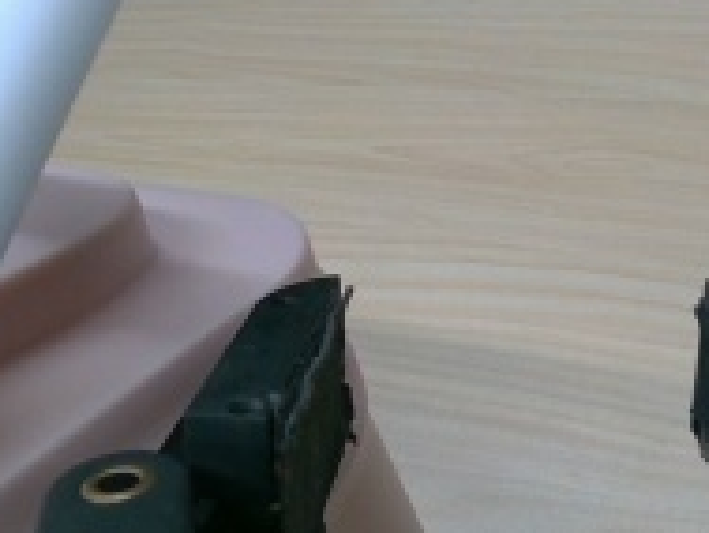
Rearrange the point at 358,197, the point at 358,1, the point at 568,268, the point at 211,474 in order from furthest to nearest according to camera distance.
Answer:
the point at 358,1 → the point at 358,197 → the point at 568,268 → the point at 211,474

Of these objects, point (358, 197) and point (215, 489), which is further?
point (358, 197)

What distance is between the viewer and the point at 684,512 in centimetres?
22.7

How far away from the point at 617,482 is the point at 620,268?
92mm

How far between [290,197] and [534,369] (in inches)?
6.49

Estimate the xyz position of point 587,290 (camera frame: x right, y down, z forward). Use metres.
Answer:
(0.088, 0.009, 0.299)

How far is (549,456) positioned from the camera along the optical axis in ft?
0.84

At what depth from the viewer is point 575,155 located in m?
0.36

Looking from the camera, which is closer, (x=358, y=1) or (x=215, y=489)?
(x=215, y=489)

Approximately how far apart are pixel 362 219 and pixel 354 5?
0.22 meters

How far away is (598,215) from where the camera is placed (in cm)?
32.7

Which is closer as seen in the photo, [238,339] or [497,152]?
[238,339]

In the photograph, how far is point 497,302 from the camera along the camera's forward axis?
0.31m

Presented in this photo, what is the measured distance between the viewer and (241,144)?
0.45 m

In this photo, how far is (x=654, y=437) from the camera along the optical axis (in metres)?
0.25

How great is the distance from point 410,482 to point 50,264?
0.551 feet

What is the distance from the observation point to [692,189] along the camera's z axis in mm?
321

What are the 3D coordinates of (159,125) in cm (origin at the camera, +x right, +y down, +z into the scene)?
(-11.0, -8.0, 48.6)

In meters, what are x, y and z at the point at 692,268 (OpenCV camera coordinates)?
(0.126, 0.001, 0.291)

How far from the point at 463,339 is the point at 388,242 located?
0.228 feet

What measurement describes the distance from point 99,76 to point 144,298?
1.527 ft

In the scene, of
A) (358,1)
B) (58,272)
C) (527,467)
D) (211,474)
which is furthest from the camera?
(358,1)

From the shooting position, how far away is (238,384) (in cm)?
7.8
